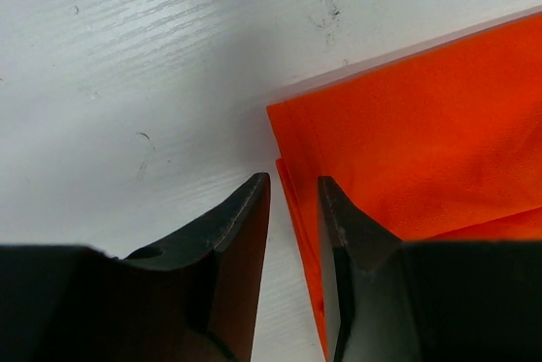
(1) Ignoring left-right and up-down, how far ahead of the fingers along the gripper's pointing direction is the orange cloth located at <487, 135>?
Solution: 3.1 cm
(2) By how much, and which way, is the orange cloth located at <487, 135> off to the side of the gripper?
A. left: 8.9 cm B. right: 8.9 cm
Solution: B.
